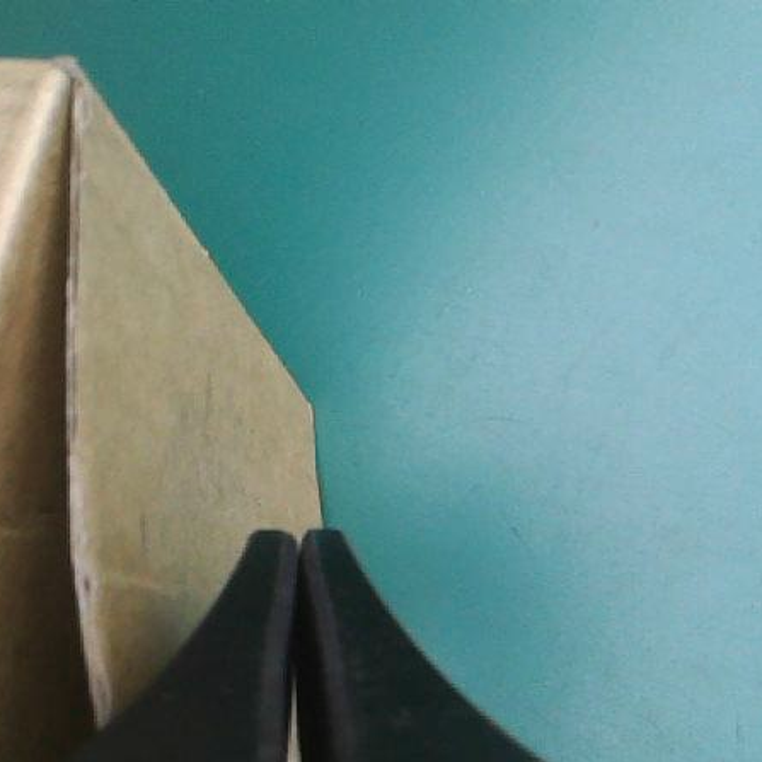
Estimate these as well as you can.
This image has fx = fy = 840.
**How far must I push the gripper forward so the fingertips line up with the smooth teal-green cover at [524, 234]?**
That'd be 16.6 centimetres.

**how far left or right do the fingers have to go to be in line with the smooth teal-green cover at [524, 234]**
About 7.4 centimetres to the right, I think.

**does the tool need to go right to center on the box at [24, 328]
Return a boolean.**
False

